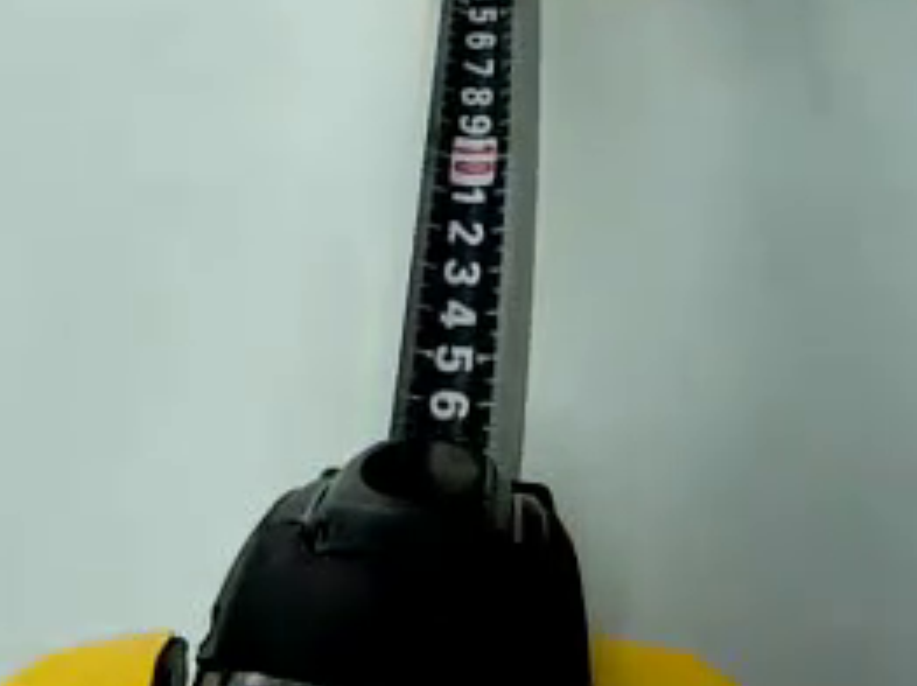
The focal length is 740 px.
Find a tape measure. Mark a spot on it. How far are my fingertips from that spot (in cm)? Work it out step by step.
Where the fingertips would meet: at (414, 646), depth ≈ 11.6 cm
Tape measure: at (463, 362), depth ≈ 16.4 cm
Forward = object depth - fingertip depth = 16.4 - 11.6 = 4.8 cm
Right of the fingertips ≈ 1.2 cm
Down from the fingertips ≈ -4.5 cm
Distance = sqrt(forward^2 + right^2 + down^2) = sqrt(4.8^2 + 1.2^2 + (-4.5)^2) = 6.7 cm
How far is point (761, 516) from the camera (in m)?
0.148
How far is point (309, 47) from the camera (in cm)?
21.9
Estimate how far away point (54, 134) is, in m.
0.215
